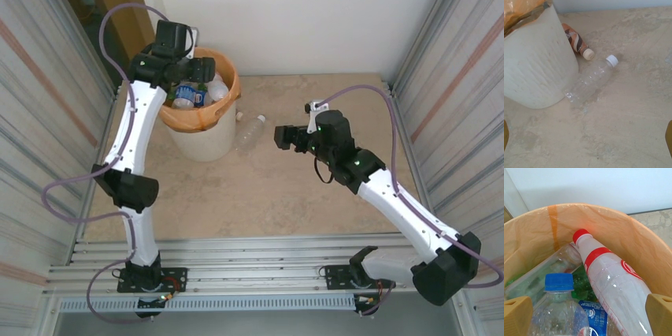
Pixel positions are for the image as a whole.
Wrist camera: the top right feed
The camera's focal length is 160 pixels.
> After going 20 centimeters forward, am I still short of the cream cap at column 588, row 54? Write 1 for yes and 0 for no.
1
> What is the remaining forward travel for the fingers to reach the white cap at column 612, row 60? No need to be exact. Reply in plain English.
To be level with the white cap at column 612, row 60, the gripper must still advance 31 centimeters.
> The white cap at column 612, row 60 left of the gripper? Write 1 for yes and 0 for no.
0
